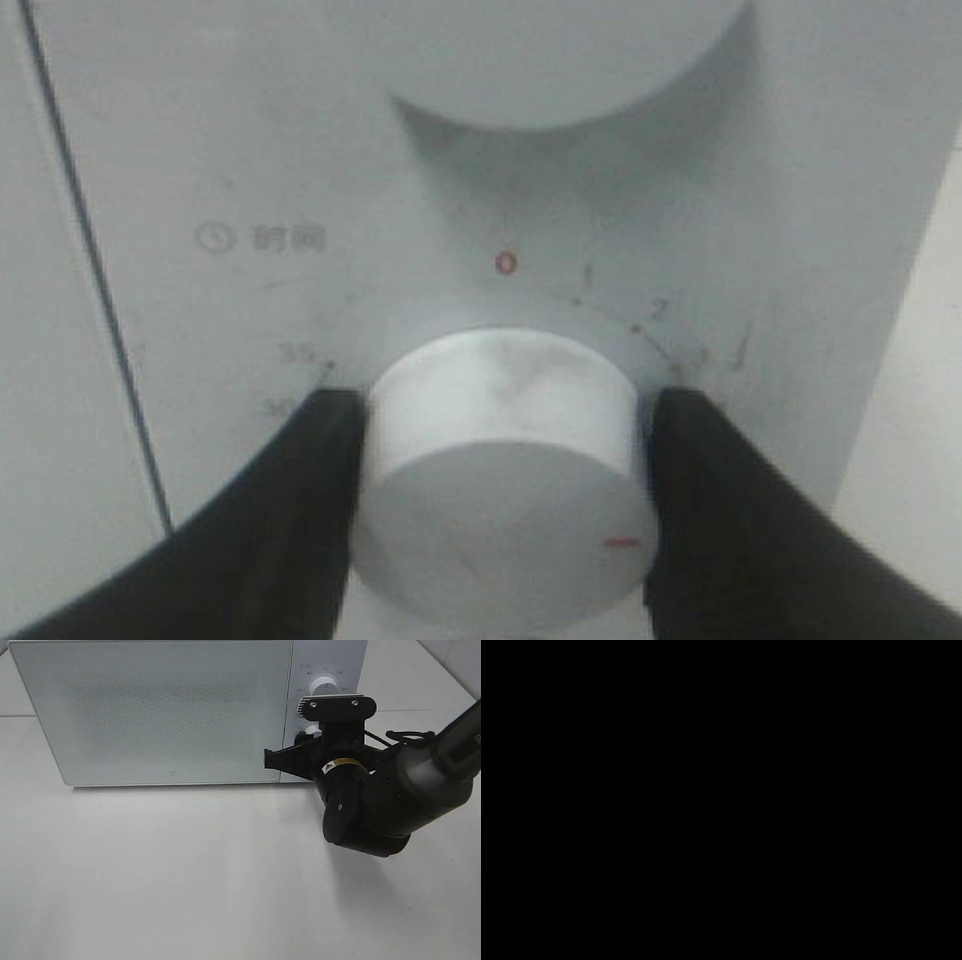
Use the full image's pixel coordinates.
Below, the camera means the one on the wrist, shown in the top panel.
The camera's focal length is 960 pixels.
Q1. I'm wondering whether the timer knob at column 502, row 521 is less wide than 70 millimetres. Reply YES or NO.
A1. YES

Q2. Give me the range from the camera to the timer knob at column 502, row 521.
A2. Approximately 4.3 inches

